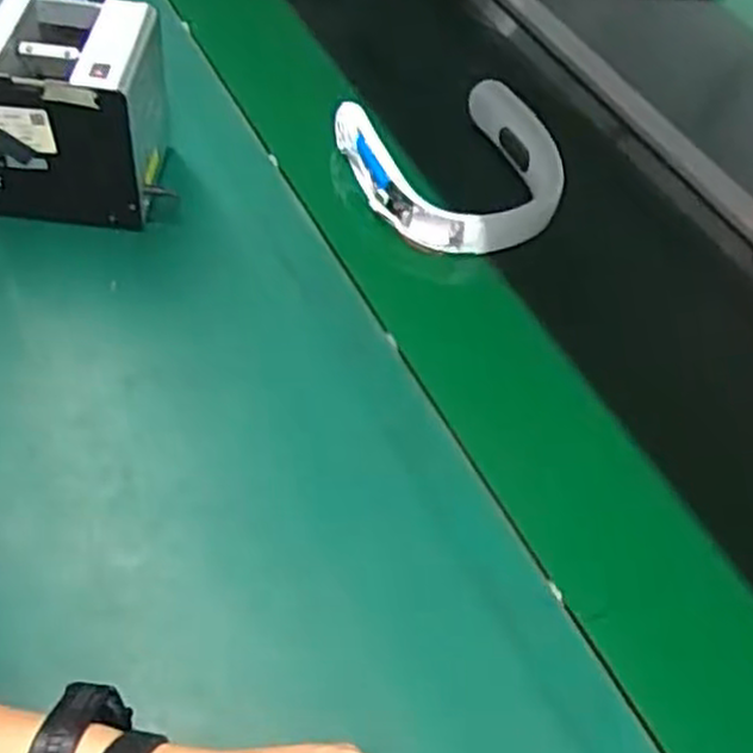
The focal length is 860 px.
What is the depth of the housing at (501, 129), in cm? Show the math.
Opposite edges: (339, 152), (559, 152)
True span ≈ 21.2 cm
Span in the image = 559 − 339 = 220 px
Distance = focal length × true span ÷ span in the image = 860 × 21.2 ÷ 220 = 82.9 cm
